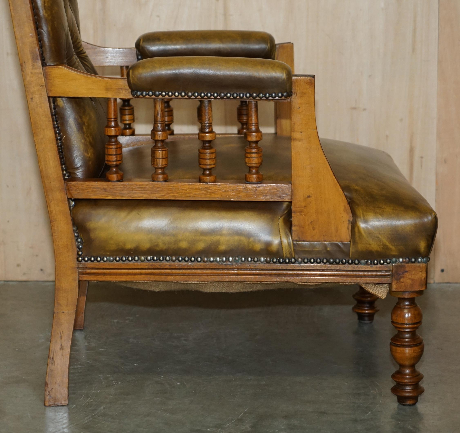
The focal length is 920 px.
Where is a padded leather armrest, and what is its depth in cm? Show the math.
Location: (211, 77)
Opposite edges: (127, 76), (291, 78)
Size in the image = sqrt((291 - 127)**2 + (78 - 76)**2) = 164 px
True size ~ 27.2 cm
Depth = focal length * true size / size in the image = 920 * 27.2 / 164 = 152.6 cm
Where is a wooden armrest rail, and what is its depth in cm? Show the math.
Location: (177, 190)
Opposite edges: (67, 188), (289, 192)
Size in the image = sqrt((289 - 67)**2 + (192 - 188)**2) = 222 px
True size ~ 38.5 cm
Depth = focal length * true size / size in the image = 920 * 38.5 / 222 = 159.5 cm
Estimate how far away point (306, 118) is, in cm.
155.2
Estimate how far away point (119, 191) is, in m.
1.591
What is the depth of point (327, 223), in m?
1.582
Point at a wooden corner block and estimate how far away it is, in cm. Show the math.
Location: (409, 277)
Opposite edges: (391, 282), (427, 272)
Size in the image = sqrt((427 - 391)**2 + (282 - 272)**2) = 37 px
True size ~ 6.4 cm
Depth = focal length * true size / size in the image = 920 * 6.4 / 37 = 159.1 cm
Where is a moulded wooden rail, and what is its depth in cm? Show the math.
Location: (234, 273)
Opposite edges: (80, 271), (391, 273)
Size in the image = sqrt((391 - 80)**2 + (273 - 271)**2) = 311 px
True size ~ 55.0 cm
Depth = focal length * true size / size in the image = 920 * 55.0 / 311 = 162.7 cm
